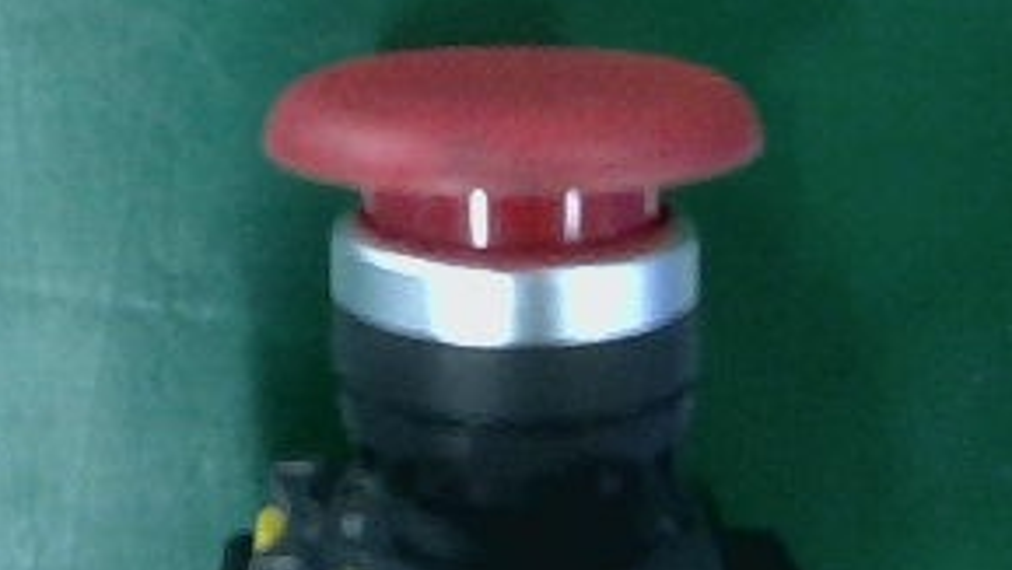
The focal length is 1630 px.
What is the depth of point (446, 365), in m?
0.135
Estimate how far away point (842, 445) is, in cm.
15.6
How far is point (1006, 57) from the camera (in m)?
0.153
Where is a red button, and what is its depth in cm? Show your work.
Pixel: (470, 148)
Endpoints: (271, 150), (758, 150)
Apparent span = 758 − 271 = 487 px
Actual span ≈ 4.2 cm
Distance = focal length × actual span ÷ apparent span = 1630 × 4.2 ÷ 487 = 14.1 cm
